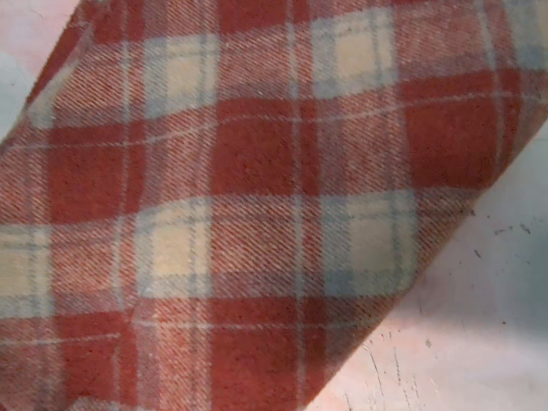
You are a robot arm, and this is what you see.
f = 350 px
### What's the depth of the point at <241, 11> in this frame?
(A) 7.5 inches (B) 3.9 inches (C) 14.5 inches (D) 2.0 inches
(A) 7.5 inches

### What's the depth of the point at <454, 284> in this frame?
(A) 12.9 inches (B) 6.6 inches
(B) 6.6 inches

### What's the depth of the point at <73, 212> in this frame?
(A) 10.5 inches (B) 7.1 inches (C) 15.6 inches
(B) 7.1 inches

